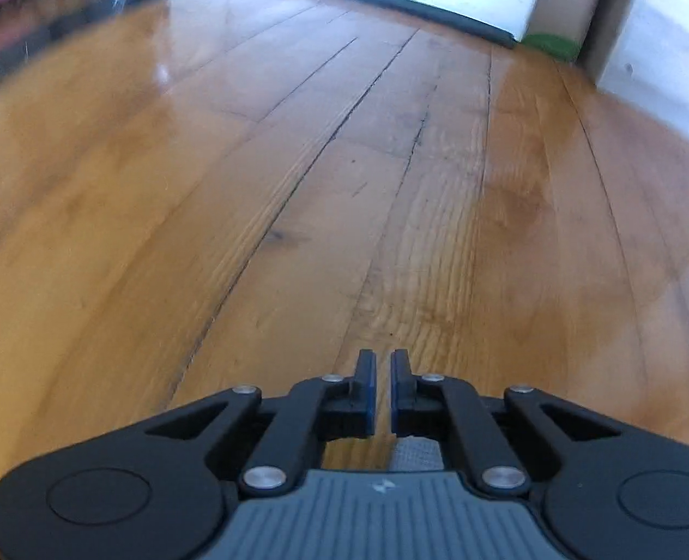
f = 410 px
[INFO] sensor-to-spot at column 83, row 202 distance: 23.3 cm
[INFO] farthest of the spot at column 561, row 24 and the spot at column 653, row 2: The spot at column 561, row 24
[INFO] proximity winner the spot at column 236, row 419 vs the spot at column 484, row 476: The spot at column 484, row 476
[INFO] depth at the spot at column 60, row 262: 20.2 cm
[INFO] the spot at column 308, row 506 camera depth: 5.7 cm
